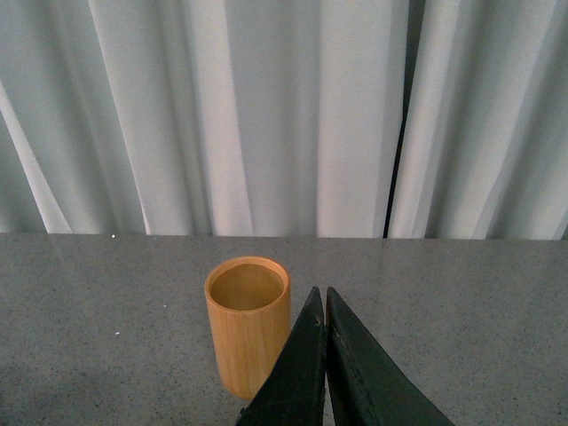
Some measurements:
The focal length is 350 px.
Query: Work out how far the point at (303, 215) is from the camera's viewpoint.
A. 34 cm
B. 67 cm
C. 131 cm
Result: B
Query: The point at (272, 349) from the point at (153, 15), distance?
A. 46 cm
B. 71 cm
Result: A
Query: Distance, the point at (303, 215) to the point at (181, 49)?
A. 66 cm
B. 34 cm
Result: B
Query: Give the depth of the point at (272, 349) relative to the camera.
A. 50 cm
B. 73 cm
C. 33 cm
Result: C
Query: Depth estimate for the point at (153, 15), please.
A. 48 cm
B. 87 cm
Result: A
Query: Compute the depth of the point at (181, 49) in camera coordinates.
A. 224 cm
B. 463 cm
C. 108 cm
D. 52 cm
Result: D
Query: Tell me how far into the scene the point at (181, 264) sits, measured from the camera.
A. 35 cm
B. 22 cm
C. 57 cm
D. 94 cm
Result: C
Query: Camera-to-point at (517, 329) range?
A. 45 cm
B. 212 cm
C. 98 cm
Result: A
